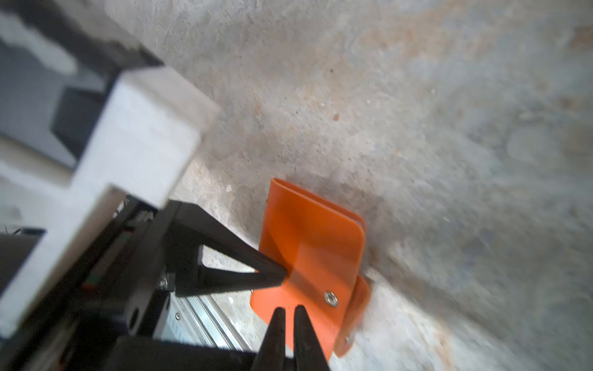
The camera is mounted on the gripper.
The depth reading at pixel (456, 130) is 9cm.
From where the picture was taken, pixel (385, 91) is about 11cm away.
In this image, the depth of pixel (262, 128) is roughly 16cm.
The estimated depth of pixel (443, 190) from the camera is 10cm.
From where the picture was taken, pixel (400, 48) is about 10cm away.
